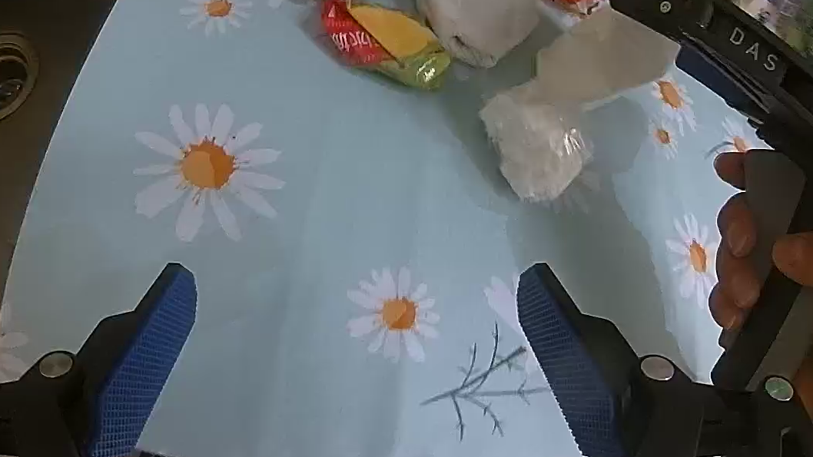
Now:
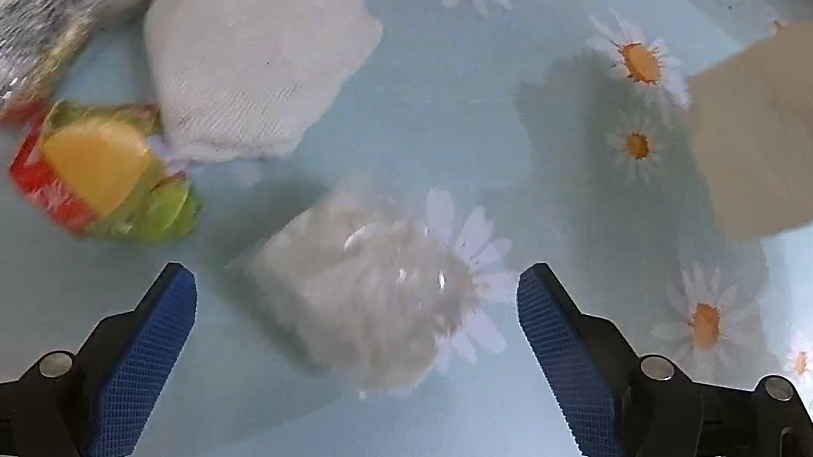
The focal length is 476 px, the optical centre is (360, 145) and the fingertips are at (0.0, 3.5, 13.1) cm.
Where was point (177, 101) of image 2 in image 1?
[450, 14]
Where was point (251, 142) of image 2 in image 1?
[480, 50]
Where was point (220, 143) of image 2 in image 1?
[466, 45]
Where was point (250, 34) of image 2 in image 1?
out of view
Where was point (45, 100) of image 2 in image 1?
out of view
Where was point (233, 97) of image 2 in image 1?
[478, 24]
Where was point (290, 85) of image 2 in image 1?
[505, 30]
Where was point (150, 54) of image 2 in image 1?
out of view
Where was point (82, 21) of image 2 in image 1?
out of view
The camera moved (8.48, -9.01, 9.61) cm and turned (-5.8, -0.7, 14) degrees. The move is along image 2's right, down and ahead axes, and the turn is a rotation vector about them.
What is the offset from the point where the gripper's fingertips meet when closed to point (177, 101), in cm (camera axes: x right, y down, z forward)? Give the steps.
In image 1: (450, 14)
Lens distortion: small
Corrected for the turn = (450, 14) rotated by (5.8, 0.7, -14) degrees = (418, -59)
Parallax in x = 418 - 177 = 241 px
Pixels from centre = 418 - 360 = 58 px
Depth = (focal length * move right - pixels from centre * move ahead) / parallax = (476 * 8.48 - 58 * 9.61) / 241 = (4036.48 - 557.38) / 241 = 3479.1 / 241 = 14.4 cm
Right of the camera ~ -5.8 cm
Down from the camera ~ -1.4 cm
Offset = (right, down, depth) - fingertips = (-5.8, -1.4, 14.4) - (0.0, 3.5, 13.1) = (-5.8, -4.9, 1.3) cm
Between the fingers? no
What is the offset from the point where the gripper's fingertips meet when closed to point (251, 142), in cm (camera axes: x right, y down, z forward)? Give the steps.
In image 1: (480, 50)
Lens distortion: small
Corrected for the turn = (480, 50) rotated by (5.8, 0.7, -14) degrees = (456, -29)
Parallax in x = 456 - 251 = 205 px
Pixels from centre = 456 - 360 = 96 px
Depth = (focal length * move right - pixels from centre * move ahead) / parallax = (476 * 8.48 - 96 * 9.61) / 205 = (4036.48 - 922.56) / 205 = 3113.92 / 205 = 15.2 cm
Right of the camera = (x - centre x) * depth / focal length = (251 - 360) * 15.2 / 476 = -3.5 cm
Down from the camera = (y - centre y) * depth / focal length = (142 - 145) * 15.2 / 476 = -0.1 cm
Offset = (right, down, depth) - fingertips = (-3.5, -0.1, 15.2) - (0.0, 3.5, 13.1) = (-3.5, -3.6, 2.1) cm
Between the fingers? no
